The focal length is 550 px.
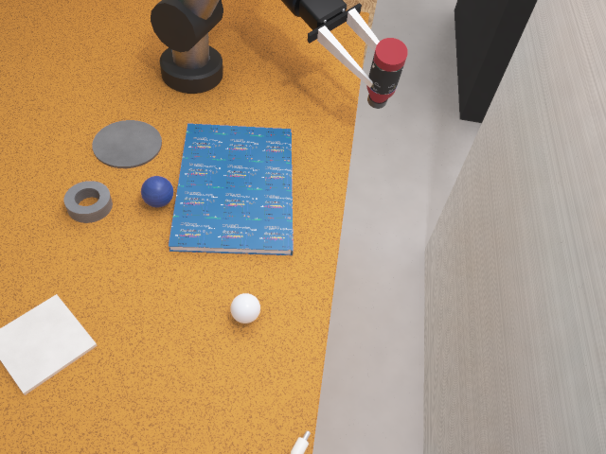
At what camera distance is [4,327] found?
625 millimetres

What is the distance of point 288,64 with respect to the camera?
0.985 m

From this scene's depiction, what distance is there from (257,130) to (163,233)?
23.1 cm

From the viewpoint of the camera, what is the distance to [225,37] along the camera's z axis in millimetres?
1019

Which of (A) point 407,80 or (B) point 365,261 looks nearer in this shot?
(B) point 365,261

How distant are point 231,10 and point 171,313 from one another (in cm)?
66.9

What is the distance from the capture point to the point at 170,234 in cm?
71.8

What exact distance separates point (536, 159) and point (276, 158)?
17.76 inches

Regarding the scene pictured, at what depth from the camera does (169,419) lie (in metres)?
0.584

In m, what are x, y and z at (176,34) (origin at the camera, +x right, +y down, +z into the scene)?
(-0.191, -0.291, 0.833)

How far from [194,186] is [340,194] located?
20.9 centimetres

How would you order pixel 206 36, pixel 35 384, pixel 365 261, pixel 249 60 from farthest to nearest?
1. pixel 365 261
2. pixel 249 60
3. pixel 206 36
4. pixel 35 384

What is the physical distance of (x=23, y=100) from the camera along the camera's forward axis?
0.865m

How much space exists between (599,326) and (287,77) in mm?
619

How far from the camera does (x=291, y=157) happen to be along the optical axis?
0.827m

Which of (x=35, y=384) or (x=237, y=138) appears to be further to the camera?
(x=237, y=138)

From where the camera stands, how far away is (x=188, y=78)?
0.885 metres

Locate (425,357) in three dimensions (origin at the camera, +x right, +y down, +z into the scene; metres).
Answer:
(0.326, 0.347, 1.471)

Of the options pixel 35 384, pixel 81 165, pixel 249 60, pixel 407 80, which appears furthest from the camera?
pixel 407 80

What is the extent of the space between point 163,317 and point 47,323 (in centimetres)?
12.9

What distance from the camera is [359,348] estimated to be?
1.485 m

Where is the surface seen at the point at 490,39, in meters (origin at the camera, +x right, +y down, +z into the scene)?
(0.634, -0.637, 1.873)

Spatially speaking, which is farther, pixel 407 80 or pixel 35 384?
pixel 407 80
